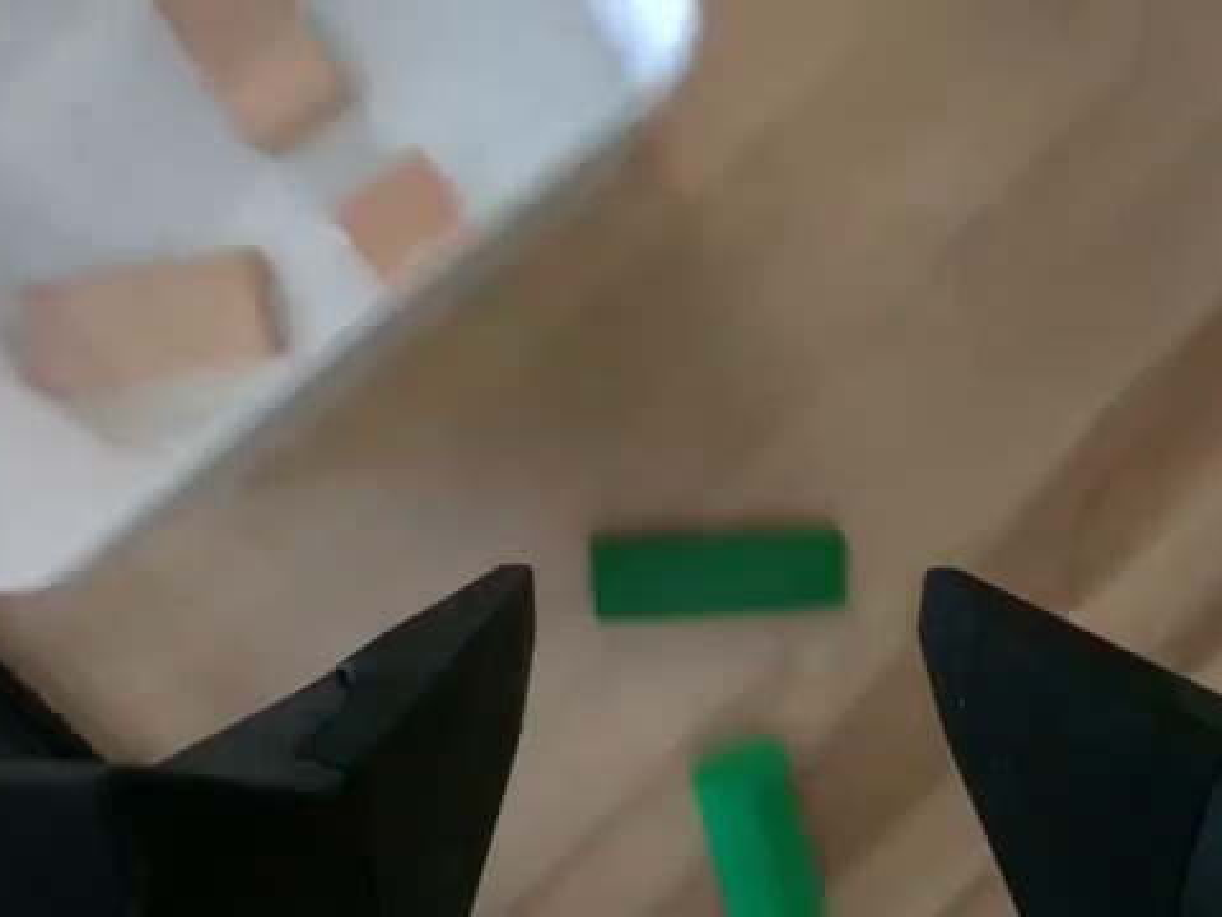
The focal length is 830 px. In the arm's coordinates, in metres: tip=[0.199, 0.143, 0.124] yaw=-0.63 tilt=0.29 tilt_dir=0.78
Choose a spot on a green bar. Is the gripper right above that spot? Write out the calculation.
Green bar: pixel (716, 571)
Where the gripper would land: (680, 502)
Gap right in the image ≈ 0.010 m
Gap up in the image ≈ -0.019 m
Image right, in the arm's axes = (cos(yaw), sin(yaw)) = (cos(-0.63), sin(-0.63)) = (0.808, -0.589)
Image up, in the arm's axes = (-sin(yaw), cos(yaw)) = (0.589, 0.808)
Move = gap right * image right + gap up * image up = 0.010 * (0.808, -0.589) + (-0.019) * (0.589, 0.808) = (-0.003, -0.021) m
Goal = tip + move = (0.199, 0.143) + (-0.003, -0.021) = (0.196, 0.122) m
Distance to move = sqrt((-0.003)^2 + (-0.021)^2) = 0.021 m
Lined up (within 0.02 m)? 0.021 >= 0.02, so no
